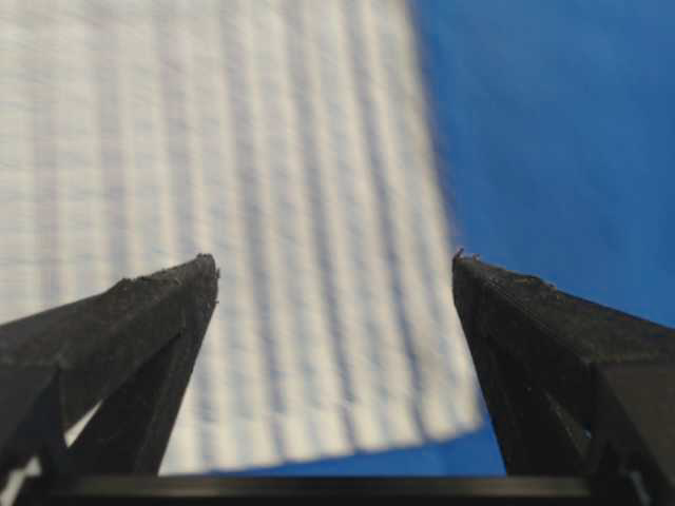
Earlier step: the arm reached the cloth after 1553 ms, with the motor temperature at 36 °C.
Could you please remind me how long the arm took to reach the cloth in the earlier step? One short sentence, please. The arm took 1553 ms to reach the cloth.
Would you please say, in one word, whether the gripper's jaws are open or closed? Open
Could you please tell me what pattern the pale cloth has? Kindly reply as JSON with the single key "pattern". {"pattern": "stripes"}
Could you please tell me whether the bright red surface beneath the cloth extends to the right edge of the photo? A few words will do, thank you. It does, but it's blue, not red.
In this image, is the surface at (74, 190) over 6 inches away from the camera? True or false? true
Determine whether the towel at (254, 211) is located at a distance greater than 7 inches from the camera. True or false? true
